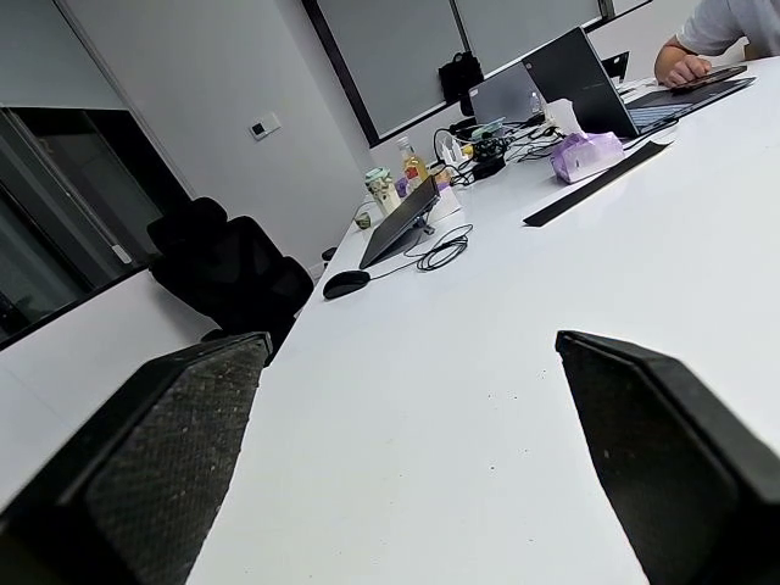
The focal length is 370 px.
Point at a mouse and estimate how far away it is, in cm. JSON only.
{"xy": [345, 282], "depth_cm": 76.0}
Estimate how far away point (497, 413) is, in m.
0.30
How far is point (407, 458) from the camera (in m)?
0.30
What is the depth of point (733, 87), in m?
0.73
